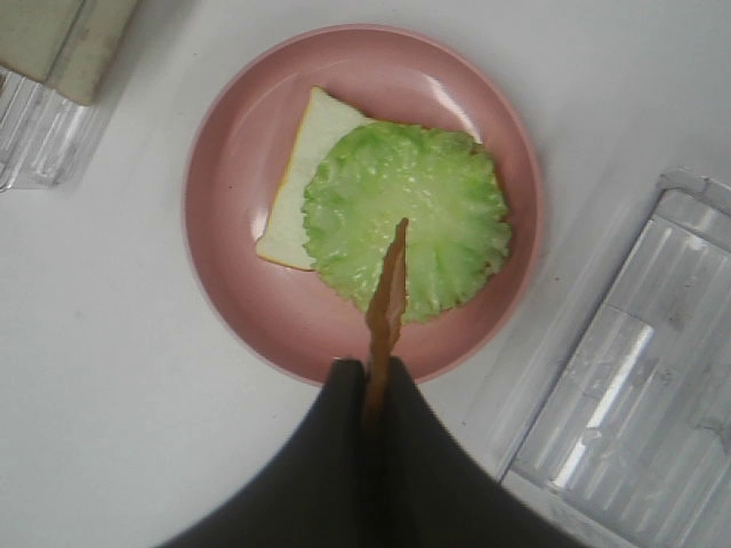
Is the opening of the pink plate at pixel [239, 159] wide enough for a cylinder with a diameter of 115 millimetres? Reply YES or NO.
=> YES
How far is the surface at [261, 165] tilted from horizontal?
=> 6 deg
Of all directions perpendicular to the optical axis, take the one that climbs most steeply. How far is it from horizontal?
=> 8 deg
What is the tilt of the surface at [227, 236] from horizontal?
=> 25 deg
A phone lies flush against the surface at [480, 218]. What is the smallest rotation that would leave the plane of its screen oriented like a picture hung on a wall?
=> 85 deg
